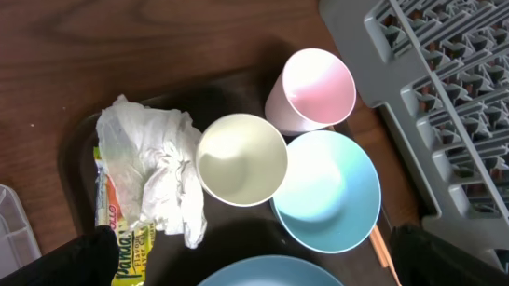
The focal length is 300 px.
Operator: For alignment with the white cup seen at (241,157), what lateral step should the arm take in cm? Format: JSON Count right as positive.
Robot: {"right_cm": -0.9}
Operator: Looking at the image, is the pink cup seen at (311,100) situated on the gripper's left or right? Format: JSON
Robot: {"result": "right"}
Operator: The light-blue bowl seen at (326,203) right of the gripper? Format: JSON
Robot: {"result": true}
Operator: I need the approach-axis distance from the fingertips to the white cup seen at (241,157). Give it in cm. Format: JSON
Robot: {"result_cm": 16.8}
